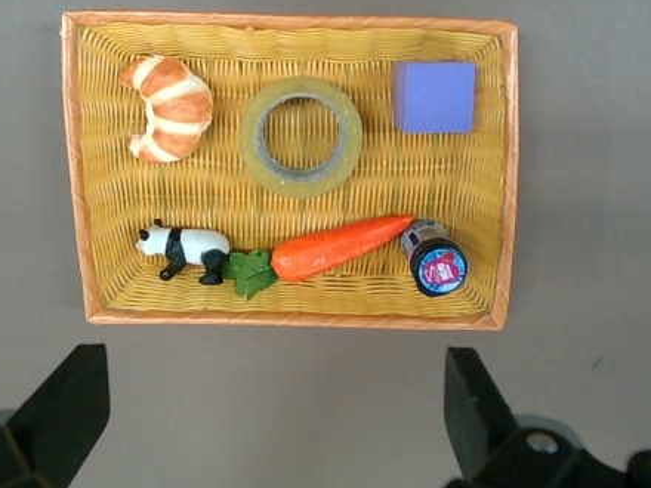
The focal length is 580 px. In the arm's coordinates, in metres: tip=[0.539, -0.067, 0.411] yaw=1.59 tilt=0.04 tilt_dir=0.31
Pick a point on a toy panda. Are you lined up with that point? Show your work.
Toy panda: at (184, 246)
Going straight down, the gripper lands at: (296, 181)
Error right in the picture ≈ -0.110 m
Error up in the picture ≈ -0.064 m
Picture right, in the arm's axes = (cos(yaw), sin(yaw)) = (cos(1.59), sin(1.59)) = (-0.019, 1.000)
Picture up, in the arm's axes = (-sin(yaw), cos(yaw)) = (-1.000, -0.019)
Move = error right * picture right + error up * picture up = -0.110 * (-0.019, 1.000) + (-0.064) * (-1.000, -0.019) = (0.066, -0.109) m
New position = tip + move = (0.539, -0.067) + (0.066, -0.109) = (0.605, -0.176) m
Length of the move = sqrt(0.066^2 + (-0.109)^2) = 0.127 m
Lined up (within 0.02 m)? 0.127 >= 0.02, so no
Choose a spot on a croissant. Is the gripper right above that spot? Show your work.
Croissant: at (170, 107)
Going straight down, the gripper lands at: (296, 181)
Error right in the picture ≈ -0.110 m
Error up in the picture ≈ 0.071 m
Picture right, in the arm's axes = (cos(yaw), sin(yaw)) = (cos(1.59), sin(1.59)) = (-0.019, 1.000)
Picture up, in the arm's axes = (-sin(yaw), cos(yaw)) = (-1.000, -0.019)
Move = error right * picture right + error up * picture up = -0.110 * (-0.019, 1.000) + 0.071 * (-1.000, -0.019) = (-0.069, -0.111) m
New position = tip + move = (0.539, -0.067) + (-0.069, -0.111) = (0.470, -0.178) m
Length of the move = sqrt((-0.069)^2 + (-0.111)^2) = 0.131 m
Lined up (within 0.02 m)? 0.131 >= 0.02, so no
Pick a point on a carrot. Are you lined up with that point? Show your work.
Carrot: at (338, 243)
Going straight down, the gripper lands at: (296, 181)
Error right in the picture ≈ 0.039 m
Error up in the picture ≈ -0.065 m
Picture right, in the arm's axes = (cos(yaw), sin(yaw)) = (cos(1.59), sin(1.59)) = (-0.019, 1.000)
Picture up, in the arm's axes = (-sin(yaw), cos(yaw)) = (-1.000, -0.019)
Move = error right * picture right + error up * picture up = 0.039 * (-0.019, 1.000) + (-0.065) * (-1.000, -0.019) = (0.064, 0.040) m
New position = tip + move = (0.539, -0.067) + (0.064, 0.040) = (0.603, -0.027) m
Length of the move = sqrt(0.064^2 + 0.040^2) = 0.075 m
Lined up (within 0.02 m)? 0.075 >= 0.02, so no
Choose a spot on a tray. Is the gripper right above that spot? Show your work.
Tray: at (79, 173)
Going straight down, the gripper lands at: (296, 181)
Error right in the picture ≈ -0.195 m
Error up in the picture ≈ 0.014 m
Picture right, in the arm's axes = (cos(yaw), sin(yaw)) = (cos(1.59), sin(1.59)) = (-0.019, 1.000)
Picture up, in the arm's axes = (-sin(yaw), cos(yaw)) = (-1.000, -0.019)
Move = error right * picture right + error up * picture up = -0.195 * (-0.019, 1.000) + 0.014 * (-1.000, -0.019) = (-0.010, -0.195) m
New position = tip + move = (0.539, -0.067) + (-0.010, -0.195) = (0.529, -0.262) m
Length of the move = sqrt((-0.010)^2 + (-0.195)^2) = 0.195 m
Lined up (within 0.02 m)? 0.195 >= 0.02, so no
